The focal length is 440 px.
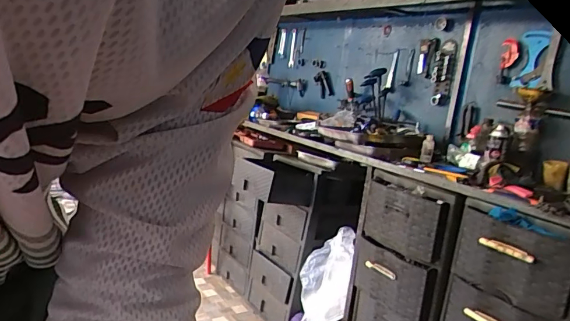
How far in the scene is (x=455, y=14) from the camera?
1709 millimetres

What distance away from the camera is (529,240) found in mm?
1138

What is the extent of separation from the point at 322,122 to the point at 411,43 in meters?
0.546

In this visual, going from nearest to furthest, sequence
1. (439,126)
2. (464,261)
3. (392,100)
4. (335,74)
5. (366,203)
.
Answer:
(464,261) → (366,203) → (439,126) → (392,100) → (335,74)

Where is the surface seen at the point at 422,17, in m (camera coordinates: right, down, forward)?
(0.574, -0.599, 1.849)

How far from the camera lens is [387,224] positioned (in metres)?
1.452

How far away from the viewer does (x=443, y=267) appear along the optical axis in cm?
131.8

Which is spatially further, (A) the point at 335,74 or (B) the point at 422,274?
(A) the point at 335,74

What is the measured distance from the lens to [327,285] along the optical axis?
1.755 meters

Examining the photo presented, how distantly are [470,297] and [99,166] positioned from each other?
4.095 ft

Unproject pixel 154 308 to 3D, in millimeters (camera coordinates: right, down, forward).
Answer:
(-77, 87, 261)

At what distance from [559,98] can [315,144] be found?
2.941 feet

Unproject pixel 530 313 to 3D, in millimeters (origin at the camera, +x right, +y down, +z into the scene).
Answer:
(609, 378, 1095)

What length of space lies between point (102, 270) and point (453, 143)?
5.075ft

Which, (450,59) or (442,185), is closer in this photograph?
(442,185)

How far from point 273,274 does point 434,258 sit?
88.8 cm

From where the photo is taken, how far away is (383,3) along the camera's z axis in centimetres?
171.6

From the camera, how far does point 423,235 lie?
133.4cm

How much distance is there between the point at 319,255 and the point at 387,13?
109.8 centimetres

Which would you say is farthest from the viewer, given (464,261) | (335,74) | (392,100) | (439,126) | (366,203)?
(335,74)

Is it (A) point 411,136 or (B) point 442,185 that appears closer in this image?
(B) point 442,185

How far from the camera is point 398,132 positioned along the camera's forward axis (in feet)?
5.798

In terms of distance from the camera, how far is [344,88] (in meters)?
2.174
